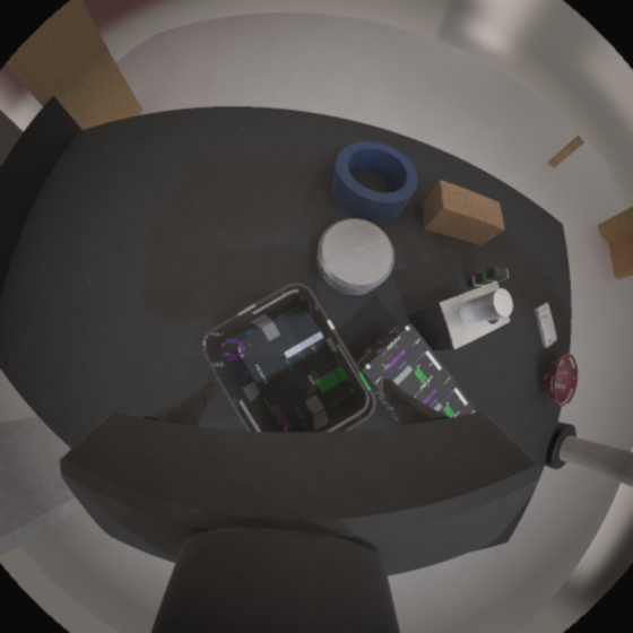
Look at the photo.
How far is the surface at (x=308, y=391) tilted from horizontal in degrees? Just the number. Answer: 0
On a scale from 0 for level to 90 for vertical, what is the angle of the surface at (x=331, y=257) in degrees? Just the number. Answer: 0
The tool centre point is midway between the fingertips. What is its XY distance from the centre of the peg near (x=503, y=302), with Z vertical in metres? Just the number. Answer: 0.168
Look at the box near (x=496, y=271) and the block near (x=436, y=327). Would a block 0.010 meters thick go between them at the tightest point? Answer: yep
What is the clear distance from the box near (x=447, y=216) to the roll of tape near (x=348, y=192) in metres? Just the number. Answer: 0.027
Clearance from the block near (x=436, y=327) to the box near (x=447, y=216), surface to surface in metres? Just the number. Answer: 0.087
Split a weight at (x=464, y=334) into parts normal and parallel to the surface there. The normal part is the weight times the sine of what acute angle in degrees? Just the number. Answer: 90
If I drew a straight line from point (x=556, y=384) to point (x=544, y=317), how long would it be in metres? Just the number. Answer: 0.123
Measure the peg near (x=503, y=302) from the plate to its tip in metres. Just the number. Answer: 0.050
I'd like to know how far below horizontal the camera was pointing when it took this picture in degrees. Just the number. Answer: 82
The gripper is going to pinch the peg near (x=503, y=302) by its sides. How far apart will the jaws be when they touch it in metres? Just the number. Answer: 0.023
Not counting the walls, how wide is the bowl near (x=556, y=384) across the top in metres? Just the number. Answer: 0.081
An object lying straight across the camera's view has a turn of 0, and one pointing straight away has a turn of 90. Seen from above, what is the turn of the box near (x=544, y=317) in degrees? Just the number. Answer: 72
